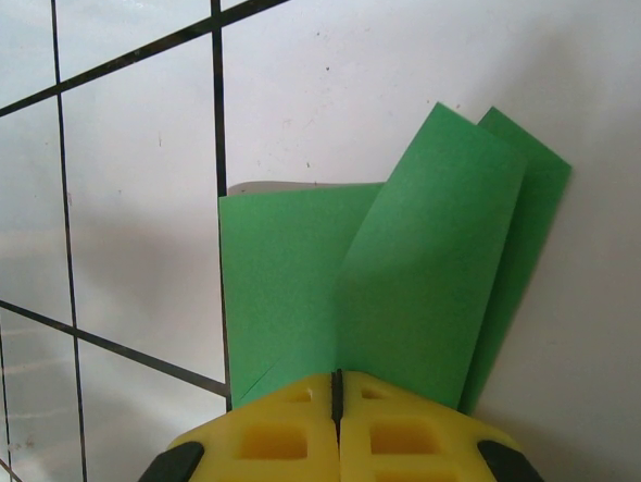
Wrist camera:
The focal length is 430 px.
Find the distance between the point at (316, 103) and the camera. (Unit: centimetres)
About 9.4 centimeters
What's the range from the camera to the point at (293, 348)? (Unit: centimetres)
About 10.2 centimeters
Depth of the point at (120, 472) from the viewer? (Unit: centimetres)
About 16.7 centimeters
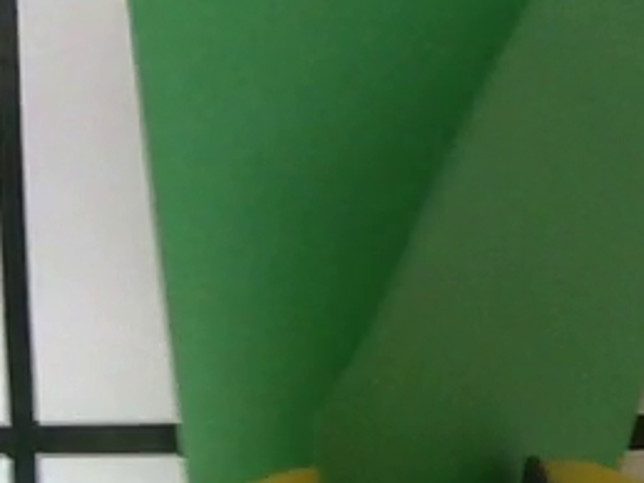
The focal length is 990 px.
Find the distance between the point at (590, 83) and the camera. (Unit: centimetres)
About 9.8 centimeters
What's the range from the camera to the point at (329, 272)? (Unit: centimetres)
About 11.4 centimeters
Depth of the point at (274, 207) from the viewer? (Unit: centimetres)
About 11.6 centimeters
